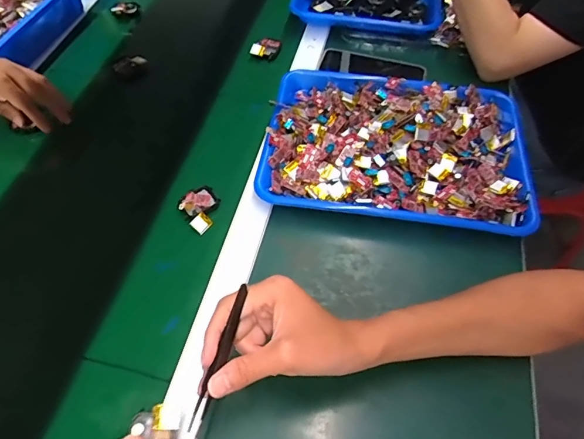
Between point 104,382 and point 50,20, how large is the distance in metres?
0.587

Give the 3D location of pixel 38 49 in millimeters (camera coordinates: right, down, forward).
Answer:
(-399, -269, 688)

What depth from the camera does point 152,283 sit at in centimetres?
46.9

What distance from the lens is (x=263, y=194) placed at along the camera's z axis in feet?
1.681

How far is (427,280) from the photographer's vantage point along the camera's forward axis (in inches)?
19.36

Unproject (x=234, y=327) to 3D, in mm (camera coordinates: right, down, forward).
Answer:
(-46, 87, 350)

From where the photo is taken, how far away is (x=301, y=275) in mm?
487

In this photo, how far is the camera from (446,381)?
0.405 metres

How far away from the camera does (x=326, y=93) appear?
586 mm

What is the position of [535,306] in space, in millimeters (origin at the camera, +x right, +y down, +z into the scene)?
(217, 77, 387)

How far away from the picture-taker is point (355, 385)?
15.96 inches

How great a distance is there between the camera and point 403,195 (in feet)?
1.722

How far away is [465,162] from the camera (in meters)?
0.549

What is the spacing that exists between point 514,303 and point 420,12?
54.9cm

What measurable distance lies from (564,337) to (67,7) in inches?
33.68

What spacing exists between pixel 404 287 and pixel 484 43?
1.345ft

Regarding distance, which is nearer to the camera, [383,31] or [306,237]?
[306,237]

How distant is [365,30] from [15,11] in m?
0.564

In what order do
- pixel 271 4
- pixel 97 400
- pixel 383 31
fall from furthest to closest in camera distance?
pixel 271 4 → pixel 383 31 → pixel 97 400

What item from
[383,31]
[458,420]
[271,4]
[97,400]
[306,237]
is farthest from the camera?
[271,4]

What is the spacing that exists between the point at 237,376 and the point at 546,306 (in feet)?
0.907

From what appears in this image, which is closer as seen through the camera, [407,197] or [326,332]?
[326,332]

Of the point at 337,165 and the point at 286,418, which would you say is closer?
the point at 286,418
